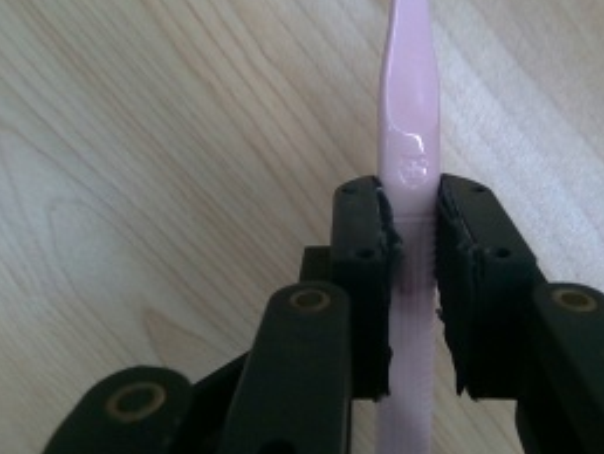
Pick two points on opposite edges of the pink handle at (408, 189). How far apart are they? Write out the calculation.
True size ≈ 1.0 cm
Opposite edges: (382, 189), (436, 189)
Apparent size = 436 - 382 = 54 px
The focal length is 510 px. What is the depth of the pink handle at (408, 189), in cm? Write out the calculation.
Distance = focal length · true size / apparent size = 510 · 1.0 / 54 = 9.4 cm
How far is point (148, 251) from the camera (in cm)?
15.2
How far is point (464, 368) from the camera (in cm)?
8.0
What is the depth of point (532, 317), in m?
0.07
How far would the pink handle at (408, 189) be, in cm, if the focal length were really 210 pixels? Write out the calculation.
Distance = focal length · true size / apparent size = 210 · 1.0 / 54 = 3.9 cm
